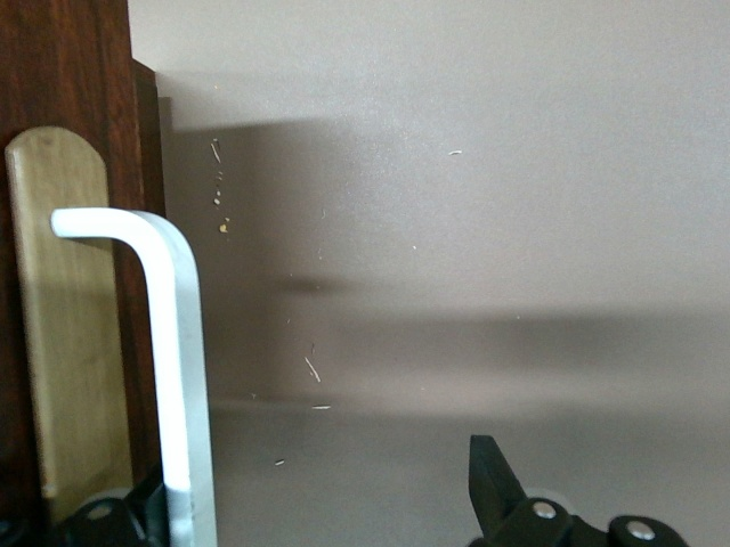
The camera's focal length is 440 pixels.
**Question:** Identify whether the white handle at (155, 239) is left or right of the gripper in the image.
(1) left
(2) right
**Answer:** (1) left

